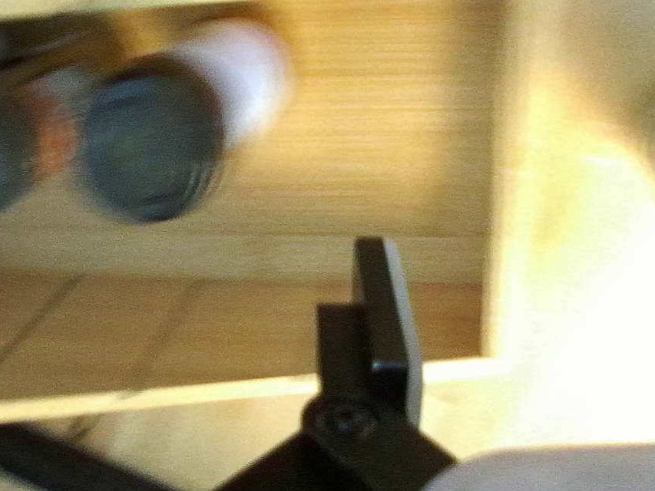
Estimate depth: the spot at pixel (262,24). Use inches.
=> The depth is 12.0 in.
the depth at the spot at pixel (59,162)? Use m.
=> Maybe 0.254 m.
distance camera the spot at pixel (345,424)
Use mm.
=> I'd estimate 105 mm.
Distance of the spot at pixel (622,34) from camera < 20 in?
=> yes
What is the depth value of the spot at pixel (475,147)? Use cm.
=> About 31.9 cm.
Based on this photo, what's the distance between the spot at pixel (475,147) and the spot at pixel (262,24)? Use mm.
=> Best guess: 96 mm.
